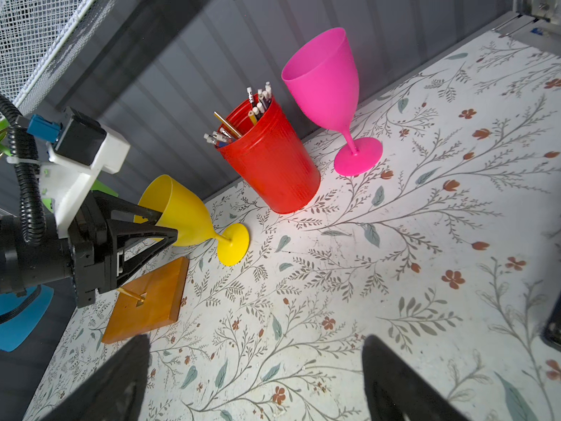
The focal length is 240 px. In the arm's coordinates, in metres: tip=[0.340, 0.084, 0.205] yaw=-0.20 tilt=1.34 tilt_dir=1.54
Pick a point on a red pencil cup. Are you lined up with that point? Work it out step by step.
Red pencil cup: pixel (266, 156)
Where the gripper would land if it went straight down: (383, 420)
Gap right in the picture ≈ -0.027 m
Gap up in the picture ≈ 0.255 m
Picture right, in the arm's axes = (cos(yaw), sin(yaw)) = (cos(-0.20), sin(-0.20)) = (0.980, -0.199)
Picture up, in the arm's axes = (-sin(yaw), cos(yaw)) = (0.199, 0.980)
Move = gap right · picture right + gap up · picture up = -0.027 · (0.980, -0.199) + 0.255 · (0.199, 0.980) = (0.024, 0.255) m
Goal = tip + move = (0.340, 0.084) + (0.024, 0.255) = (0.364, 0.339) m
Length of the move = √(0.024² + 0.255²) = 0.256 m
Lined up (within 0.02 m)? 0.256 ≥ 0.02, so no
